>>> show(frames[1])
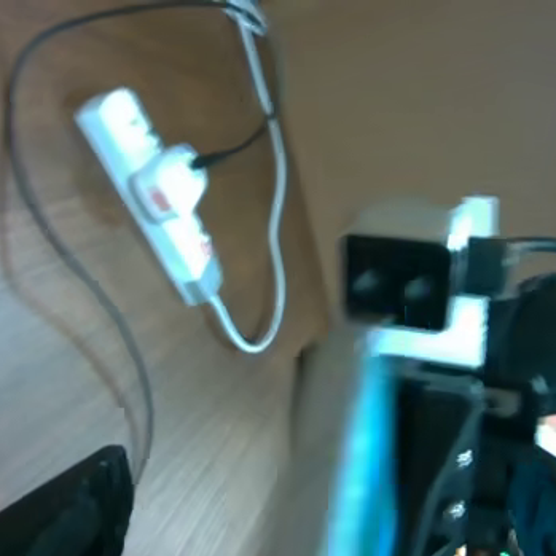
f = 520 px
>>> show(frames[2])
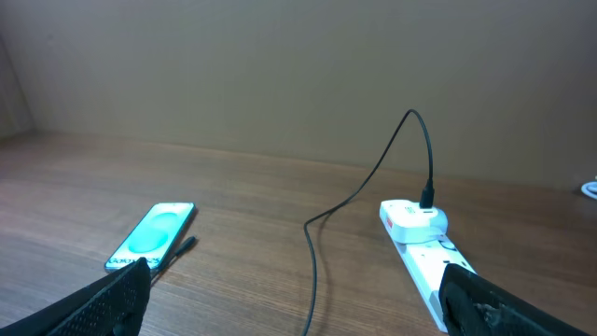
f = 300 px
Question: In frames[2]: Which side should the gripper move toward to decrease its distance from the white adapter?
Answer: Right.

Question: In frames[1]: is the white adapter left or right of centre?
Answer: Left.

